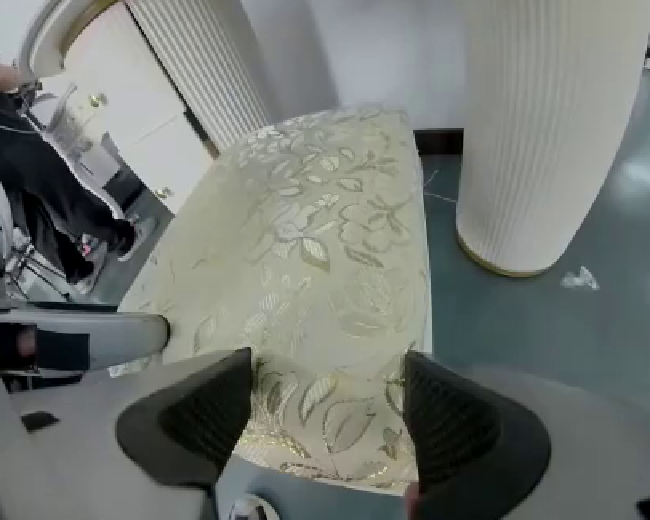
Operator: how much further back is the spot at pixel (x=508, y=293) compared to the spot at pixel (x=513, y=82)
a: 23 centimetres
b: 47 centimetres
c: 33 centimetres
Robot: a
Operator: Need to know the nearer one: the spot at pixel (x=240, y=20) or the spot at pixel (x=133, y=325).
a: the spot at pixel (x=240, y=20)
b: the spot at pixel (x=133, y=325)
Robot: b
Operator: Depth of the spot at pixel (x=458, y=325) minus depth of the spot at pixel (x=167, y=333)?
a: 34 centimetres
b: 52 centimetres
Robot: a
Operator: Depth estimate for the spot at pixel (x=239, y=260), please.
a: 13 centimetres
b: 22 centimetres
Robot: a
